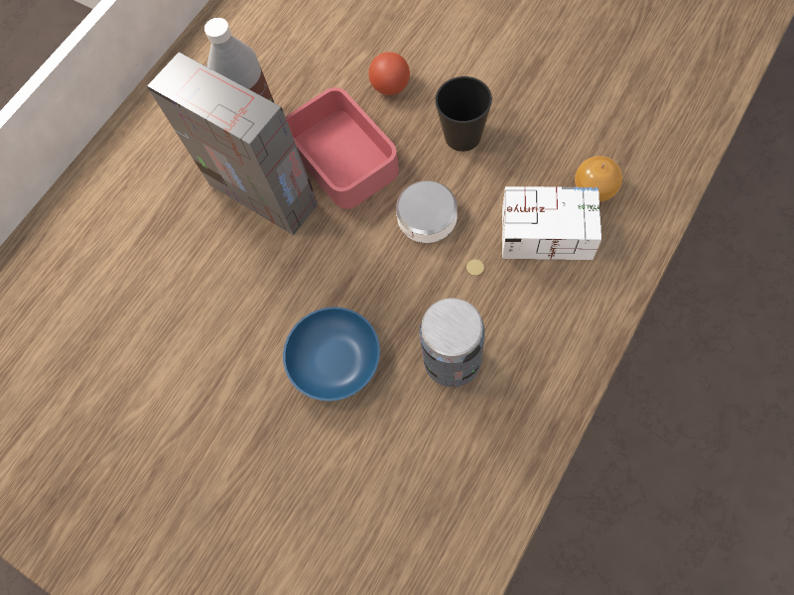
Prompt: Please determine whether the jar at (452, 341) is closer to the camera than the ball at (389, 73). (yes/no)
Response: Yes.

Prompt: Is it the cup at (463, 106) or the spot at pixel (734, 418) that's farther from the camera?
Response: The spot at pixel (734, 418) lies farther out.

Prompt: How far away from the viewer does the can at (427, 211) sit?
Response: About 37.2 in.

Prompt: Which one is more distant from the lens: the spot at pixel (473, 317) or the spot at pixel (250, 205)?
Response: the spot at pixel (250, 205)

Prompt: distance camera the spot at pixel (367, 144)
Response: 40.6 in or so.

